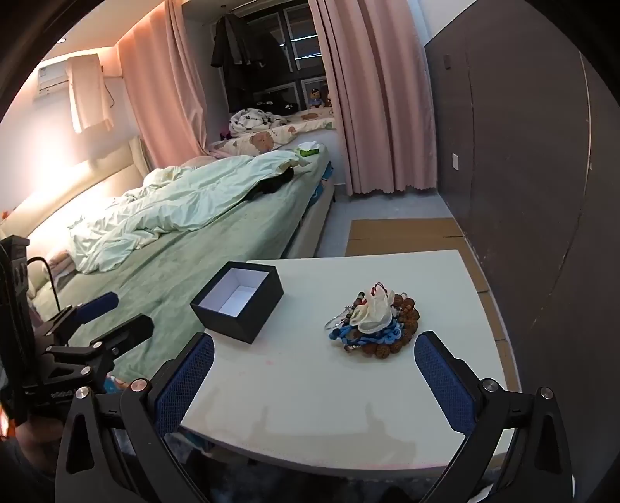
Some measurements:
How much distance lies between the spot at (475, 196) and the spot at (186, 113), point to point (cm)? Answer in JSON. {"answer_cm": 214.7}
Distance, the spot at (177, 411) to the spot at (264, 340) (cm)? Answer in JSON. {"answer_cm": 28.0}
Depth ordering question: the spot at (294, 117) in front of the spot at (475, 196) relative to the camera? Answer in JSON. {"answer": false}
What's the distance from my viewpoint to the spot at (264, 340) (cm)? Answer in JSON. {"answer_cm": 33.6}
How much distance separates the camera from the spot at (422, 321) (cm)? Answer in JSON. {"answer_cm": 30.4}
Estimate the distance from the camera to the spot at (272, 132). Report lengths in cm. Answer in JSON. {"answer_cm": 169.4}
